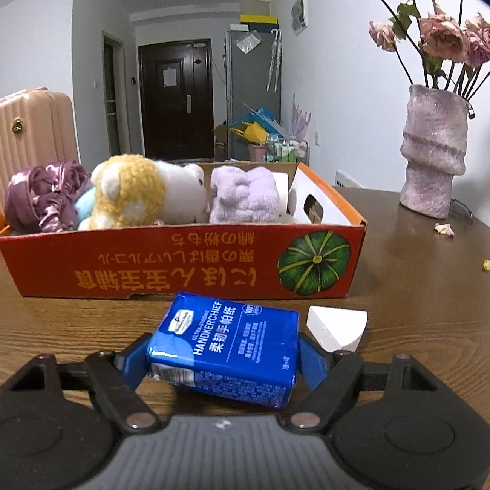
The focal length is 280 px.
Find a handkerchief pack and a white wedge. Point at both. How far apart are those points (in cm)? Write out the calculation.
Handkerchief pack: at (227, 339), depth ≈ 12.6 cm
White wedge: at (336, 326), depth ≈ 17.7 cm
Difference across the image ≈ 7.4 cm
Depth difference = 17.7 - 12.6 = 5.1 cm
Total distance = √(difference across the image² + depth difference²) = √(7.4² + 5.1²) = 9.0 cm
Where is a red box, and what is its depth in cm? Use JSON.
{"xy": [148, 264], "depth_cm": 21.2}
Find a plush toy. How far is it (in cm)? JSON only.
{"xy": [144, 192], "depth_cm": 20.9}
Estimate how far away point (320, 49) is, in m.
1.245
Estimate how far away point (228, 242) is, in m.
0.201
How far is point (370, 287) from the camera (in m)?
0.245
